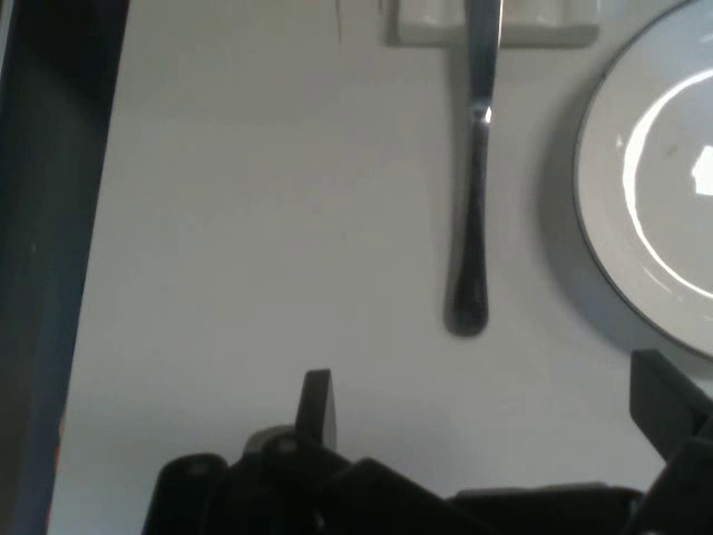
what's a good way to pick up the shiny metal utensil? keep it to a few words grip it by the dark lower handle
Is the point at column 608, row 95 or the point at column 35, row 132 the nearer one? The point at column 608, row 95.
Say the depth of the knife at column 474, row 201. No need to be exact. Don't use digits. Thirty-five centimetres.
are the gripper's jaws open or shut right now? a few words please open, with nothing between the fingertips
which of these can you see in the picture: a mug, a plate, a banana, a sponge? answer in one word plate
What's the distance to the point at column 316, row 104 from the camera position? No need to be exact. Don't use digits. Thirty-eight centimetres.
